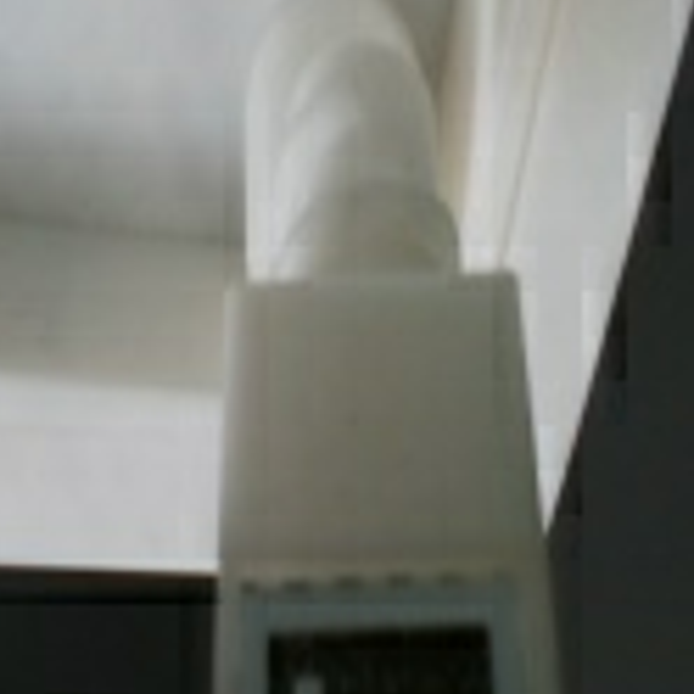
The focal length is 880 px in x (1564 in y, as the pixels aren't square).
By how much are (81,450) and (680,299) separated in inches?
4.93

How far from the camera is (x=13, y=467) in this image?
15.2cm

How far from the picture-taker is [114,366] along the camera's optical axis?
152 mm

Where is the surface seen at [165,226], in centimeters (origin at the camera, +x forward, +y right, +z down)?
(16.9, -3.5, -1.3)

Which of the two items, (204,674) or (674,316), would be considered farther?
(204,674)

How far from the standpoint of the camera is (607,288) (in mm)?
153

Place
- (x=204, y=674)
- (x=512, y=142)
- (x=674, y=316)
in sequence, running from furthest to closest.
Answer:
1. (x=204, y=674)
2. (x=674, y=316)
3. (x=512, y=142)

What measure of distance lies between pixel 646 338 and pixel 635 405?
1.1 cm

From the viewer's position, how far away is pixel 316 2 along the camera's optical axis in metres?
0.149

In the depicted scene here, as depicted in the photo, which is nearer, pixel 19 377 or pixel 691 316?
pixel 19 377

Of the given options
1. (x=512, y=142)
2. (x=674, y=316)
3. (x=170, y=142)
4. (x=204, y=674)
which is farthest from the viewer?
(x=204, y=674)

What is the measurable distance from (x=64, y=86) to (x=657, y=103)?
10.0 cm

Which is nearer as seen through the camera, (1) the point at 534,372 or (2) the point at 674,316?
(1) the point at 534,372

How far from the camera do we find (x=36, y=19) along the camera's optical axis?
0.150 metres

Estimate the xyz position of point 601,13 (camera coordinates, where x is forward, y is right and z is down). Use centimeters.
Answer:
(13.3, 3.8, -2.8)

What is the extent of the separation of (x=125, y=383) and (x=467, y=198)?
0.061 m

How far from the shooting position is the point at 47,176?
162mm

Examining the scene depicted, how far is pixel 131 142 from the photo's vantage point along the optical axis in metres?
0.161

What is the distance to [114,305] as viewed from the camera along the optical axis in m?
0.159

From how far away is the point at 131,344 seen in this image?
0.510ft

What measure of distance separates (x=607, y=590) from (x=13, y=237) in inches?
5.92

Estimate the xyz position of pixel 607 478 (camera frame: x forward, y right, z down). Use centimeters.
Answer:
(21.1, 6.1, 1.7)
